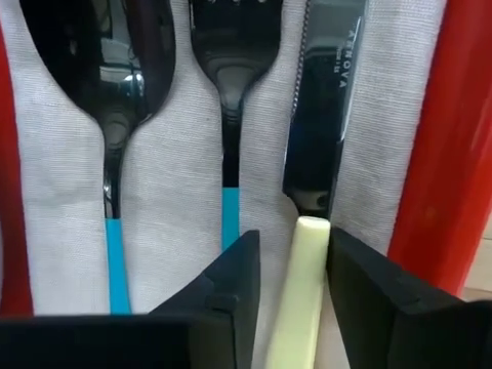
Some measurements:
My fingers need to get to the teal-handled spoon at (x=113, y=113). Left or right, up or down, forward or back, by how much each? A rough figure will do. Tell me briefly.
Answer: About 0.05 m left, 0.04 m up and 0.00 m forward.
in gripper frame, up/down to the teal-handled fork at (x=229, y=92)? A rough figure will do. Tell me briefly.
Answer: 0.05 m up in the tool frame.
Which direction along the image's vertical axis must the gripper shift to point at the cream-handled knife at (x=321, y=122)? Tell me briefly.
Answer: Up.
what's the in-plane offset to the grey napkin at (x=60, y=205) from the tool tip's line
A rough figure will do. Tell me briefly.
Answer: Needs 0.08 m left and 0.01 m up to point at the grey napkin at (x=60, y=205).
lateral delta fingertips to the teal-handled fork at (x=229, y=92)
A rough figure will do. Tell me briefly.
Answer: Approximately 0.02 m left.
